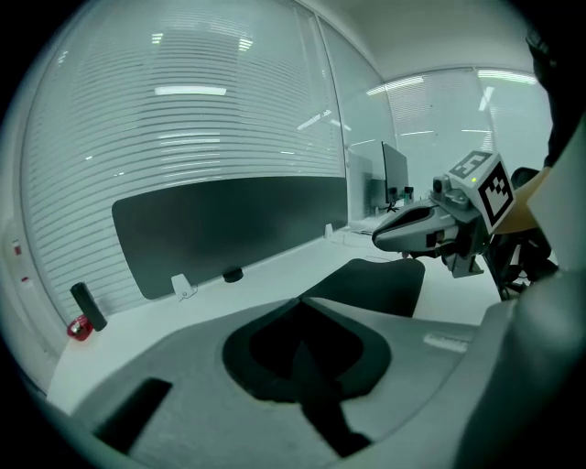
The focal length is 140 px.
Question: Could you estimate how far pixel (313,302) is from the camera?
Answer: 0.100 m

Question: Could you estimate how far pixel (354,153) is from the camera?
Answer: 0.701 m

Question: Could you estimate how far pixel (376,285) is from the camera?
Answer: 0.258 m

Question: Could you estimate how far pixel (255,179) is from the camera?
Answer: 0.347 m

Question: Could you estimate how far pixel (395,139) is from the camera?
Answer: 1.249 m

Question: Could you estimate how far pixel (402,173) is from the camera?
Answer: 0.864 m

